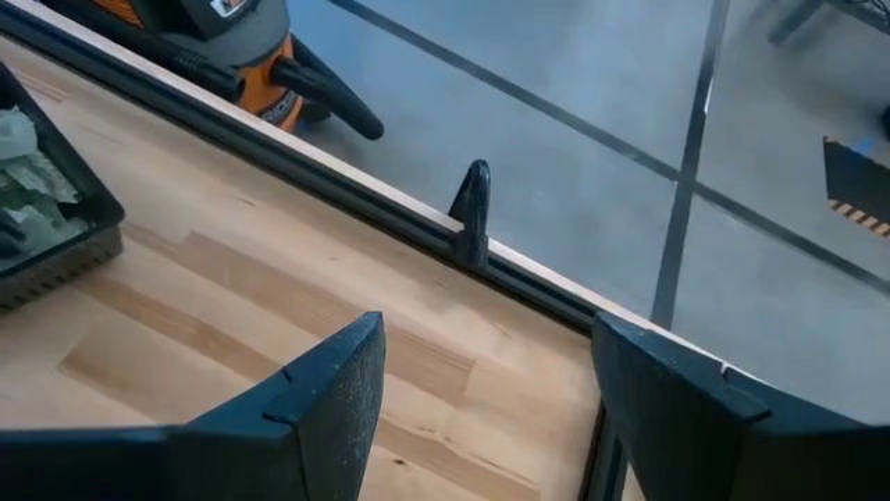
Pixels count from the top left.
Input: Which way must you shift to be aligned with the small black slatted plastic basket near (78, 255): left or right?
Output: left
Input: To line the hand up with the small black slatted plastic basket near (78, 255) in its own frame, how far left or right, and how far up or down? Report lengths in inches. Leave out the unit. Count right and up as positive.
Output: (-9.1, -1.5)
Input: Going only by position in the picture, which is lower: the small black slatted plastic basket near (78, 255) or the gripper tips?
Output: the gripper tips
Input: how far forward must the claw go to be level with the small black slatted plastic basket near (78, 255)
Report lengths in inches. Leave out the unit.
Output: 5.8
